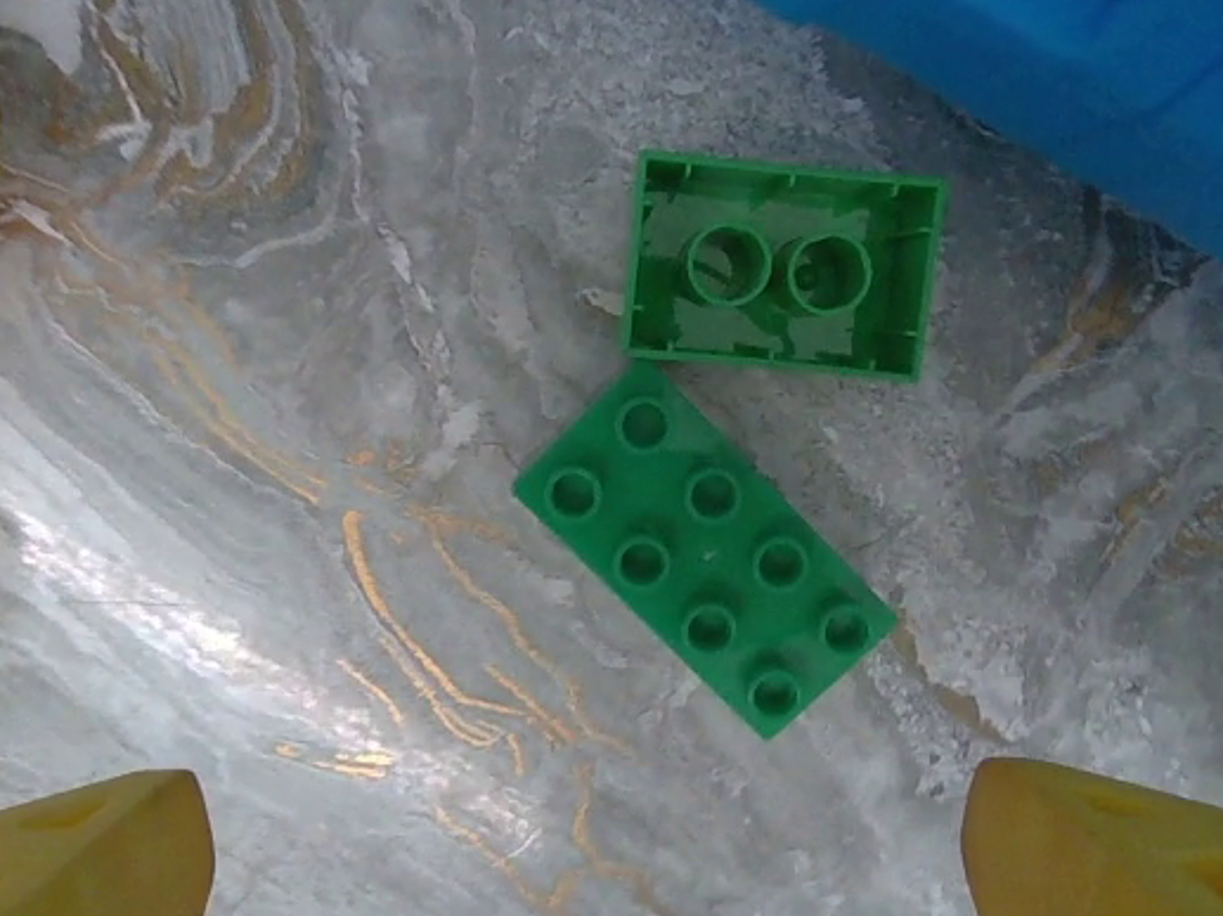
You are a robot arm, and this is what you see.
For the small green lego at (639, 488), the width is 3.1 cm.
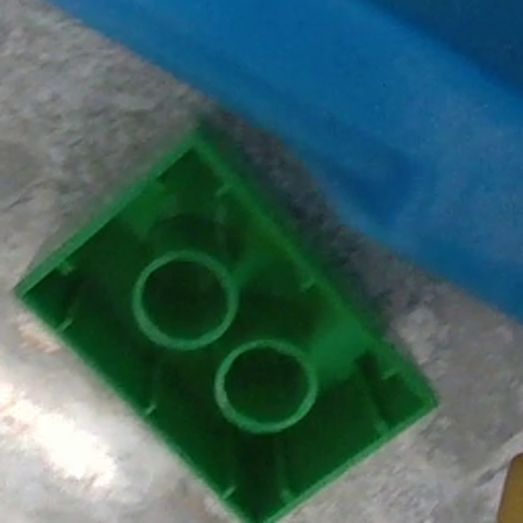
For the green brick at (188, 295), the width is 3.1 cm.
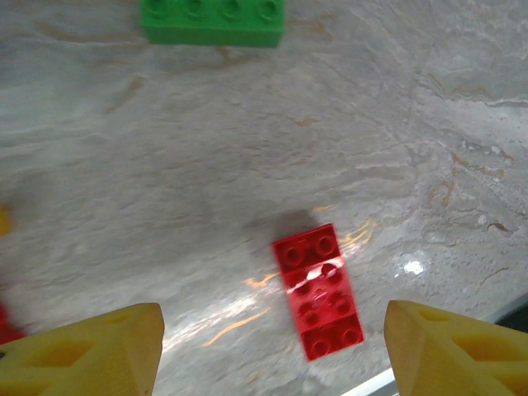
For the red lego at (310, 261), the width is 3.1 cm.
